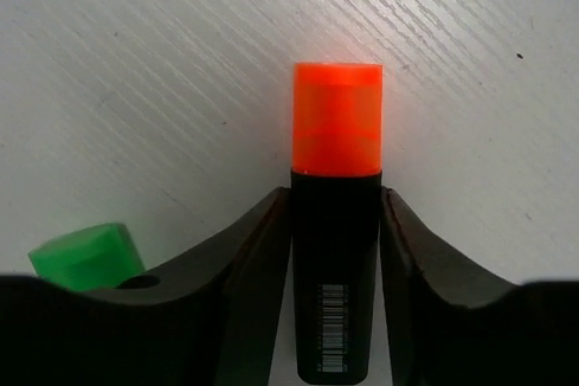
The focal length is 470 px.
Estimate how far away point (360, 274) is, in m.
0.141
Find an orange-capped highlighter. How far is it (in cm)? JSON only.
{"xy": [336, 97], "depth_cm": 13.0}
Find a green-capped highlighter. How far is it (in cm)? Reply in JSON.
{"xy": [95, 257], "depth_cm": 13.7}
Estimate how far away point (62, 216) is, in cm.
14.7
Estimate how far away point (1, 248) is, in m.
0.147
